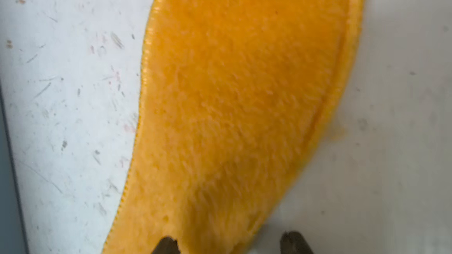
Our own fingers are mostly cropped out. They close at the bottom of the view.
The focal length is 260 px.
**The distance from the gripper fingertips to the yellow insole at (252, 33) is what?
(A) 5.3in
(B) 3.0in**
(B)

